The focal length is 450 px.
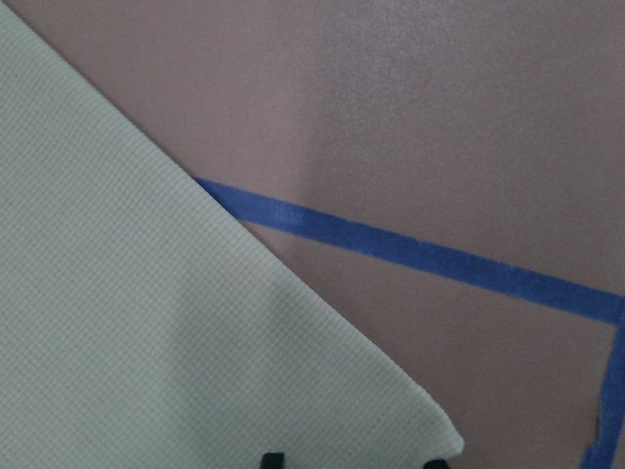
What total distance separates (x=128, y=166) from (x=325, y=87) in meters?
0.074

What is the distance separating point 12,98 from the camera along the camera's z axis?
0.528 ft

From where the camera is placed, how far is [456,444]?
0.476ft

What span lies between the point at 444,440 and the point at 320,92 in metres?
0.123

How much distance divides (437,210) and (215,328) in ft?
0.281

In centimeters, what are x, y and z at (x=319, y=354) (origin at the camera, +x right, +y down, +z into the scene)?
(0.2, 4.1, 15.1)

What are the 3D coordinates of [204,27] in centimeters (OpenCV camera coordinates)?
(-3.9, -7.3, 16.0)

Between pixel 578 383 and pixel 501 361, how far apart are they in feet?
0.087

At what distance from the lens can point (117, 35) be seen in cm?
16.1

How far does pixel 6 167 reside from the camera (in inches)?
6.28

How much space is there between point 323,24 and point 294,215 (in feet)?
0.223

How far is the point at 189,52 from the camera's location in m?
0.160

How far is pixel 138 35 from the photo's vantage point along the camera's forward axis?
161 millimetres

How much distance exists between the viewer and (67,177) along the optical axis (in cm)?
15.8

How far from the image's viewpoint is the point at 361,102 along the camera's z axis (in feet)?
0.516

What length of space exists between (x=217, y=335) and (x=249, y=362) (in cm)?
1.4

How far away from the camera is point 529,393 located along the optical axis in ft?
0.497

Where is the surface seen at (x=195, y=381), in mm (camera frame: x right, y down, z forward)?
(-40, 50, 152)
